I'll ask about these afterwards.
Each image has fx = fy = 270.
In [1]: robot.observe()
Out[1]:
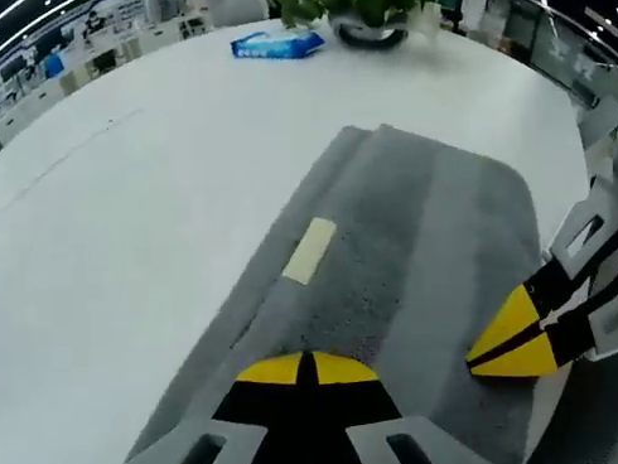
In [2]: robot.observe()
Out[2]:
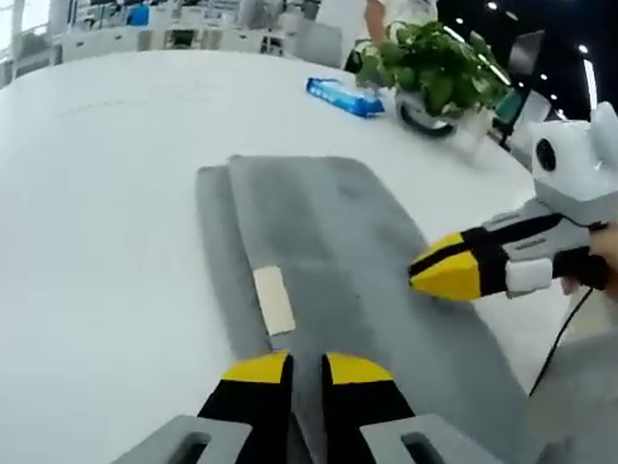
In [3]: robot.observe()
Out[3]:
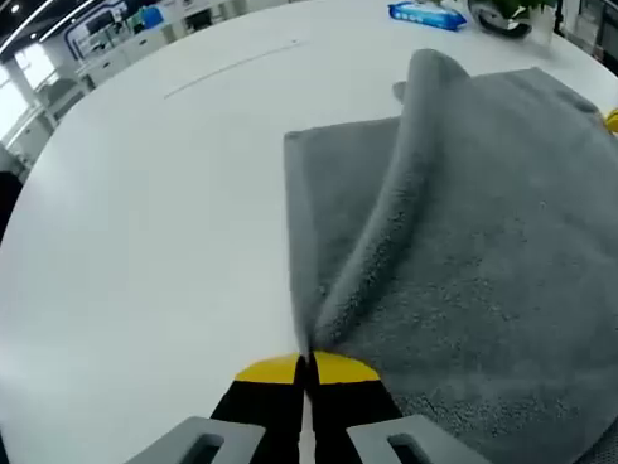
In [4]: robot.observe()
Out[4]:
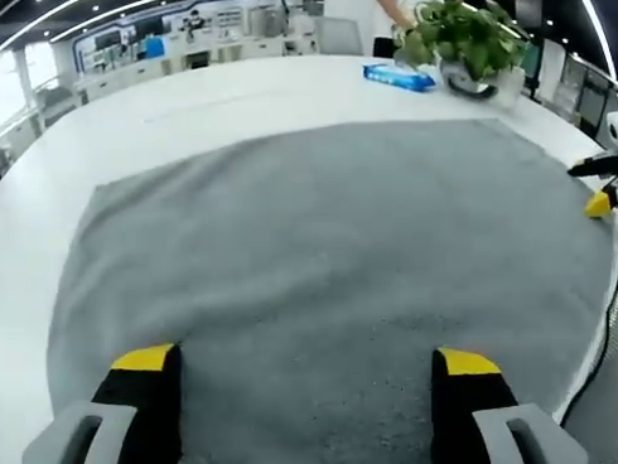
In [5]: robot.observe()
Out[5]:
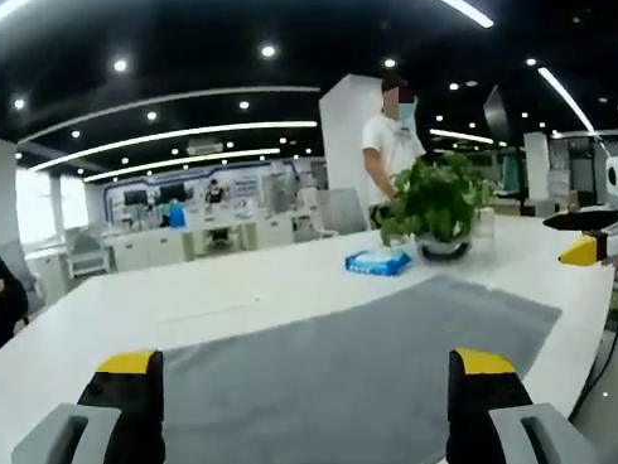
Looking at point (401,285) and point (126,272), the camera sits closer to point (401,285).
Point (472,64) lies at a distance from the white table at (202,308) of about 495.7 cm.
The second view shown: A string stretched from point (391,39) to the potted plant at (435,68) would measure 15.2 cm.
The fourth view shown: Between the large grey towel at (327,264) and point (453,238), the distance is 9.7 cm.
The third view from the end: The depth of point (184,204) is 19.2 cm.
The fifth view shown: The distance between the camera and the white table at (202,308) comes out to 56.2 cm.
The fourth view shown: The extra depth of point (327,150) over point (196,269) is 11.2 cm.
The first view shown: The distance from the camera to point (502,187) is 19.6 cm.
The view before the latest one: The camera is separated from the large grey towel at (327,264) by 15.7 cm.
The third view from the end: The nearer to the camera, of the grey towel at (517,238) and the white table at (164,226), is the grey towel.
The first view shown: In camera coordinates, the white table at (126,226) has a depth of 17.8 cm.
